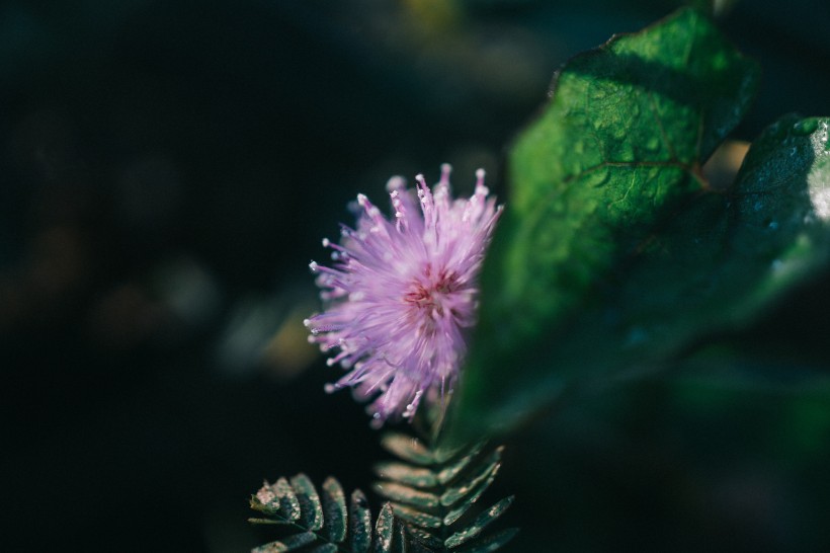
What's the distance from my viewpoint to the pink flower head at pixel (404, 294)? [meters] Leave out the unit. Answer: 0.088
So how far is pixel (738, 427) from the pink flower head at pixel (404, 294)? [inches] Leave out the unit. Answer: 1.2
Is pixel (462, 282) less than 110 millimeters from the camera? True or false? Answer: true
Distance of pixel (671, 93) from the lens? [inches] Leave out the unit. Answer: 2.8
